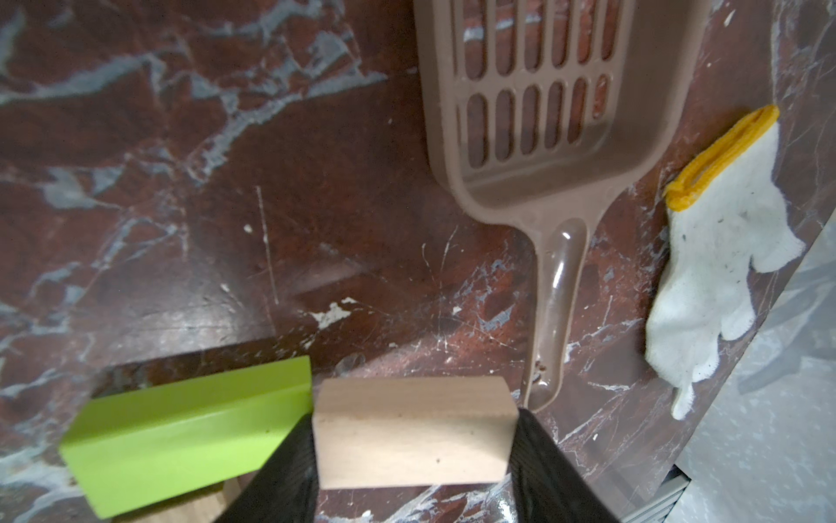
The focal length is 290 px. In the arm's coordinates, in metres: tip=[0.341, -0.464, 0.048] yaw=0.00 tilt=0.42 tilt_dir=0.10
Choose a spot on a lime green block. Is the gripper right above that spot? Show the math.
Lime green block: pixel (181, 430)
Going straight down, the gripper lands at: (416, 426)
Gap right in the picture ≈ -0.065 m
Gap up in the picture ≈ 0.010 m
Picture right, in the arm's axes = (cos(yaw), sin(yaw)) = (cos(0.00), sin(0.00)) = (1.000, 0.000)
Picture up, in the arm's axes = (-sin(yaw), cos(yaw)) = (0.000, 1.000)
Move = gap right × picture right + gap up × picture up = -0.065 × (1.000, 0.000) + 0.010 × (0.000, 1.000) = (-0.065, 0.010) m
Target = tip + move = (0.341, -0.464) + (-0.065, 0.010) = (0.276, -0.454) m
Length of the move = √((-0.065)² + 0.010²) = 0.066 m
Lined up (within 0.02 m)? 0.066 ≥ 0.02, so no
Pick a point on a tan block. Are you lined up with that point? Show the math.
Tan block: pixel (414, 430)
Going straight down, the gripper lands at: (416, 426)
Gap right in the picture ≈ -0.004 m
Gap up in the picture ≈ 0.009 m
Picture right, in the arm's axes = (cos(yaw), sin(yaw)) = (cos(0.00), sin(0.00)) = (1.000, 0.000)
Picture up, in the arm's axes = (-sin(yaw), cos(yaw)) = (0.000, 1.000)
Move = gap right × picture right + gap up × picture up = -0.004 × (1.000, 0.000) + 0.009 × (0.000, 1.000) = (-0.004, 0.009) m
Target = tip + move = (0.341, -0.464) + (-0.004, 0.009) = (0.337, -0.455) m
Length of the move = √((-0.004)² + 0.009²) = 0.010 m
Lined up (within 0.02 m)? 0.010 < 0.02, so yes
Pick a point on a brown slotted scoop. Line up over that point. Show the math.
Brown slotted scoop: pixel (542, 113)
Going straight down, the gripper lands at: (416, 426)
Gap right in the picture ≈ 0.060 m
Gap up in the picture ≈ 0.086 m
Picture right, in the arm's axes = (cos(yaw), sin(yaw)) = (cos(0.00), sin(0.00)) = (1.000, 0.000)
Picture up, in the arm's axes = (-sin(yaw), cos(yaw)) = (0.000, 1.000)
Move = gap right × picture right + gap up × picture up = 0.060 × (1.000, 0.000) + 0.086 × (0.000, 1.000) = (0.060, 0.086) m
Target = tip + move = (0.341, -0.464) + (0.060, 0.086) = (0.401, -0.378) m
Length of the move = √(0.060² + 0.086²) = 0.105 m
Already lined up (within 0.02 m)? 0.105 ≥ 0.02, so no
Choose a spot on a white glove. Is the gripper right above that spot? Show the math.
White glove: pixel (724, 253)
Going straight down, the gripper lands at: (416, 426)
Gap right in the picture ≈ 0.204 m
Gap up in the picture ≈ 0.017 m
Picture right, in the arm's axes = (cos(yaw), sin(yaw)) = (cos(0.00), sin(0.00)) = (1.000, 0.000)
Picture up, in the arm's axes = (-sin(yaw), cos(yaw)) = (0.000, 1.000)
Move = gap right × picture right + gap up × picture up = 0.204 × (1.000, 0.000) + 0.017 × (0.000, 1.000) = (0.204, 0.017) m
Target = tip + move = (0.341, -0.464) + (0.204, 0.017) = (0.545, -0.447) m
Length of the move = √(0.204² + 0.017²) = 0.205 m
Lined up (within 0.02 m)? 0.205 ≥ 0.02, so no
